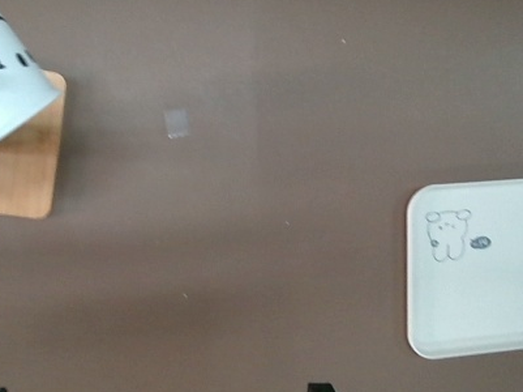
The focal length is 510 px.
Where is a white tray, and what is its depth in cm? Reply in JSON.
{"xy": [506, 255], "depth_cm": 63.9}
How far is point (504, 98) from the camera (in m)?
0.618
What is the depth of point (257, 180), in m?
0.592
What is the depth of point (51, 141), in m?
0.556
